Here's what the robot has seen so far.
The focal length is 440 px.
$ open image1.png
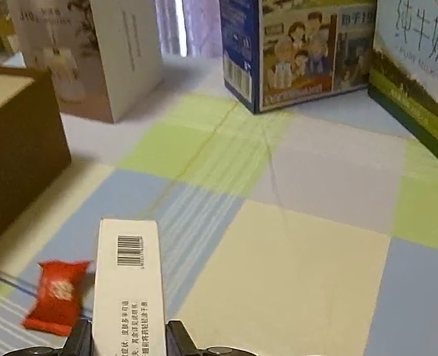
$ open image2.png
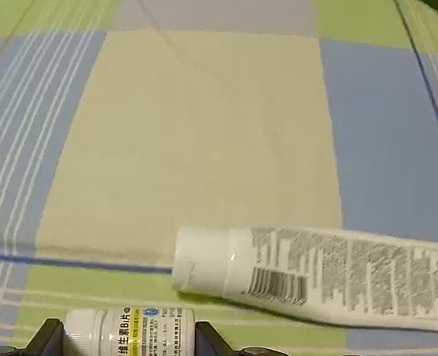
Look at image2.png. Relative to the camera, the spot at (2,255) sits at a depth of 19.0 cm.
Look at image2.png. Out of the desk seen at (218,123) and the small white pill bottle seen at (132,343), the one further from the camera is the desk.
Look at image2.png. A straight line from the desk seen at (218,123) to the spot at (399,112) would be 11.3 cm long.
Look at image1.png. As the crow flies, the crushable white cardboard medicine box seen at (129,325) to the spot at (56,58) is 45.0 cm.
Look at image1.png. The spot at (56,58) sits 49.8 cm from the camera.
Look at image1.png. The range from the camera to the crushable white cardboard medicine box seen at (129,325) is 12.6 cm.
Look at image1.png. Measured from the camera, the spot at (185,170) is 46.1 cm away.
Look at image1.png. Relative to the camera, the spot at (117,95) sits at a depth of 52.3 cm.
